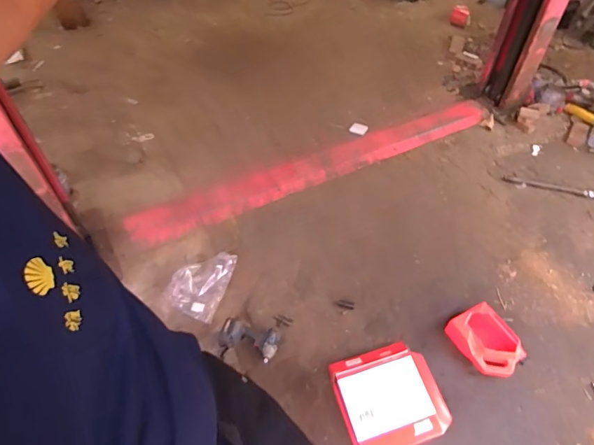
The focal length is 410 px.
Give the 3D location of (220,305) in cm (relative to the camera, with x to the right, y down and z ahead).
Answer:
(-34.0, 37.0, 183.5)

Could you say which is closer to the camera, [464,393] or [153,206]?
[464,393]

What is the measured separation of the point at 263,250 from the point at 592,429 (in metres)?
1.465

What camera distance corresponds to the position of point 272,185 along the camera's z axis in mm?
2230

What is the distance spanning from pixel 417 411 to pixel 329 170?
1.334 meters

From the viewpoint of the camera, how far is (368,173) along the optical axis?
2.267 metres

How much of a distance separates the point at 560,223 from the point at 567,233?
0.071 metres

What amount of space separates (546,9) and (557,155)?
81.1 cm

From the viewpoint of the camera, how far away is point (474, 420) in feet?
4.765

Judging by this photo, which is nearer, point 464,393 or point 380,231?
point 464,393

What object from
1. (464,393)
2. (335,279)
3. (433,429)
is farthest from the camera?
(335,279)

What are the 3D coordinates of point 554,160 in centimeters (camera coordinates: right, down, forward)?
(150.9, -36.3, 232.4)

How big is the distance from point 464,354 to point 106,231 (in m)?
1.808

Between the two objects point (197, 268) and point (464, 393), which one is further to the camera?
point (197, 268)

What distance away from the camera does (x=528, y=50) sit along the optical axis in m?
2.363

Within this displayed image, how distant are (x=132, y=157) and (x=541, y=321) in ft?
7.525

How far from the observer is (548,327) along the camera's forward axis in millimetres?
1647

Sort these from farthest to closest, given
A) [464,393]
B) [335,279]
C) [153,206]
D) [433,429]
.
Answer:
[153,206], [335,279], [464,393], [433,429]

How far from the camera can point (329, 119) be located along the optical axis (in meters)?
2.624

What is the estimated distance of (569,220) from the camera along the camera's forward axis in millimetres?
2011

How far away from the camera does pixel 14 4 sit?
1.259ft

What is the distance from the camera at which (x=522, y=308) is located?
172.3 cm

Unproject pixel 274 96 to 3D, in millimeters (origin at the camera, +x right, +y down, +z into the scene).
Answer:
(-157, -876, 2854)
